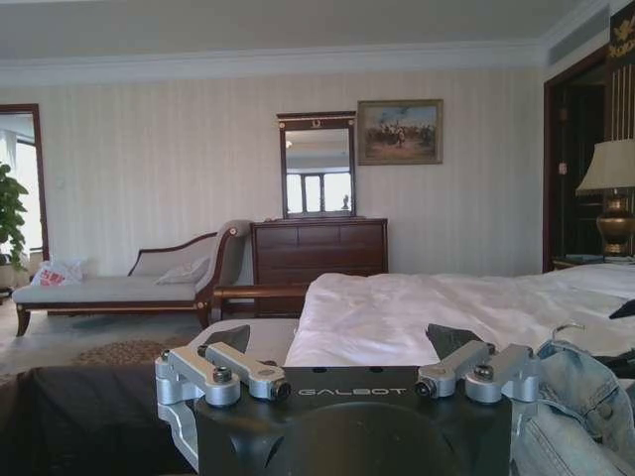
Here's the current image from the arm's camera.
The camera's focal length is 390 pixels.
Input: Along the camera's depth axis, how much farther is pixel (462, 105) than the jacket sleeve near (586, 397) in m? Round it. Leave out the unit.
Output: 3.2
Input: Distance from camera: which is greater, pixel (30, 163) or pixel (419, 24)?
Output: pixel (30, 163)
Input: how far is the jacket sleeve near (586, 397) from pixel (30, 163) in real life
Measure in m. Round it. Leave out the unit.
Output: 5.4
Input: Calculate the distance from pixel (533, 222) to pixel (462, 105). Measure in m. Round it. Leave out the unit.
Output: 1.3
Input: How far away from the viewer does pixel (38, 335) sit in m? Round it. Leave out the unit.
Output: 3.2
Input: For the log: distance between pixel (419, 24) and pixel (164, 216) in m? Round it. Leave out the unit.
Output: 2.9
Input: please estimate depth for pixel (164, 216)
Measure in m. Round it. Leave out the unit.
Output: 3.8
